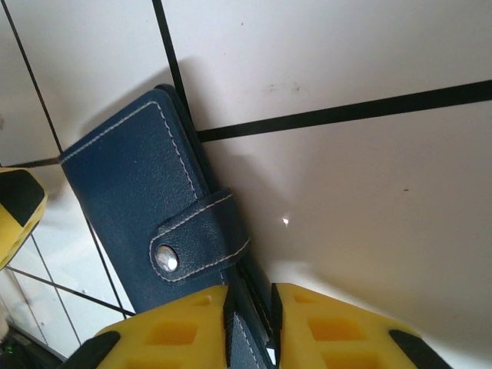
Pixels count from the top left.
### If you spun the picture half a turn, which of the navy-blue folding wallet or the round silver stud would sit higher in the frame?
the round silver stud

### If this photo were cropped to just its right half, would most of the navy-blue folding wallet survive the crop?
no

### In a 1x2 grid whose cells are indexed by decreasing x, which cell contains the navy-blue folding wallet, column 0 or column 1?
column 1

